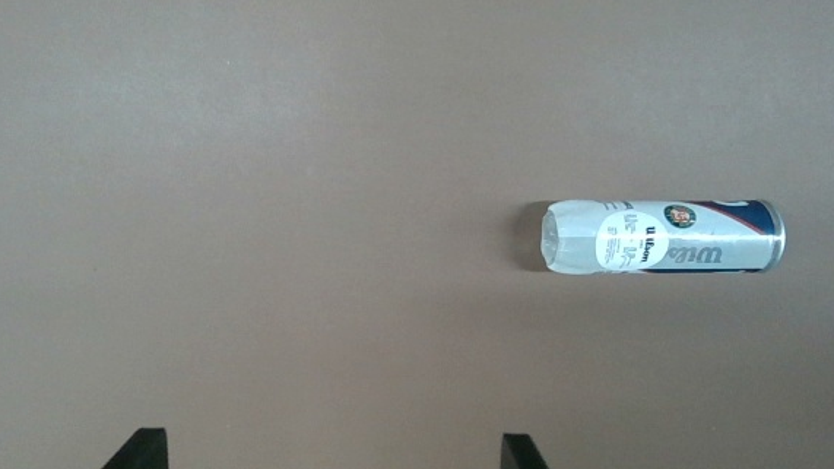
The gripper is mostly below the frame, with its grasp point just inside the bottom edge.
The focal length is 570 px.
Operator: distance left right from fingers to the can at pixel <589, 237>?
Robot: Right: 21.8 cm.
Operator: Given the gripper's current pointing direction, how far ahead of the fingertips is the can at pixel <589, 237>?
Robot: ~38.0 cm.
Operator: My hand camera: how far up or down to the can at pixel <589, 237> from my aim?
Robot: Up: 4.3 cm.
